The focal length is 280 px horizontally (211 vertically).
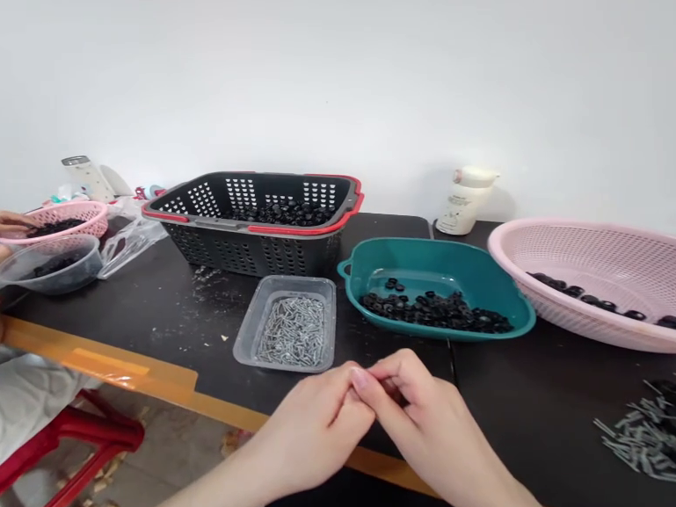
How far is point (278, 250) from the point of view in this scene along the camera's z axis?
43.3 cm

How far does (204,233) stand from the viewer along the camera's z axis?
441mm

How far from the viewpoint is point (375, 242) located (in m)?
0.50

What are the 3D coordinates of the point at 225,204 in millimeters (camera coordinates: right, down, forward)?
(-271, -154, 627)

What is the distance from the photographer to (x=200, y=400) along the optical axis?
343mm

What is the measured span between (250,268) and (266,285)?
0.292 feet

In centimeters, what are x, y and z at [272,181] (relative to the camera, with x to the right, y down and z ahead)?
(-13.8, -20.1, 56.1)

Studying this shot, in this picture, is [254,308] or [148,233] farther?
[148,233]

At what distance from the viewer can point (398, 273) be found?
20.80 inches

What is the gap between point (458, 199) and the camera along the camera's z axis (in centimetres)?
59.2

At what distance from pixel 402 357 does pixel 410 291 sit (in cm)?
27.5

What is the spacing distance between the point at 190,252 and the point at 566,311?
566 mm

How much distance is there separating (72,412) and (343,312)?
1.02 meters

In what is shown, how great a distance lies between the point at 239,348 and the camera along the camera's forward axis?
1.104 feet

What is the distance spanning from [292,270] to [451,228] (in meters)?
0.38

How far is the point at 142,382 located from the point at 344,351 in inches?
10.64

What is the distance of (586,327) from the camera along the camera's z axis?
42.5 centimetres

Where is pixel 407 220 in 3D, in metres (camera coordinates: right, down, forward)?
(0.162, -0.108, 0.724)

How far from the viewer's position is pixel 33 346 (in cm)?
37.6
